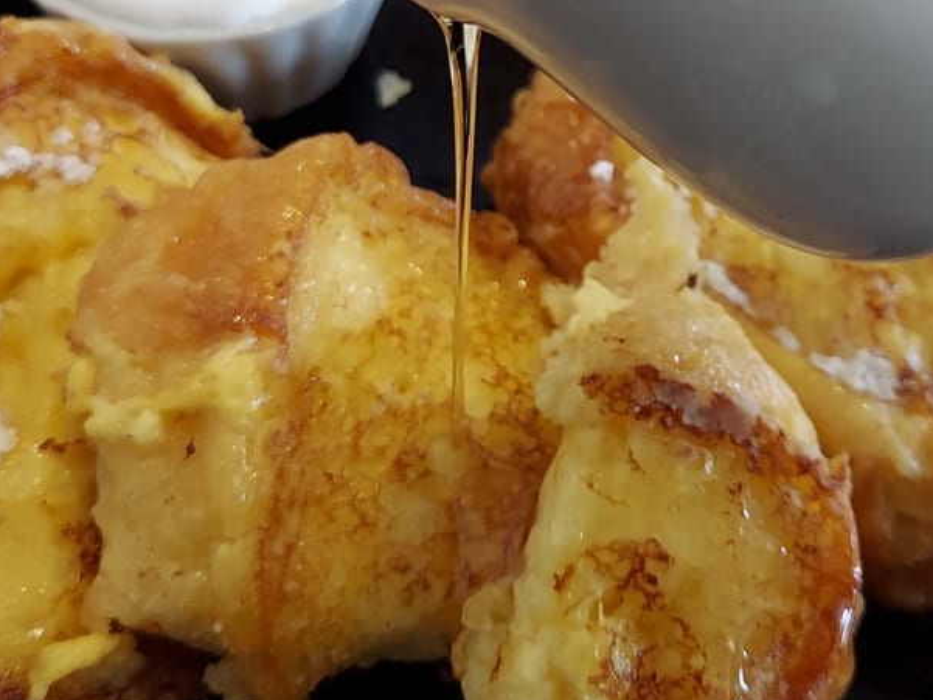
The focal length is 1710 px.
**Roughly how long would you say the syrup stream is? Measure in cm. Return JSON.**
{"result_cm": 4.6}

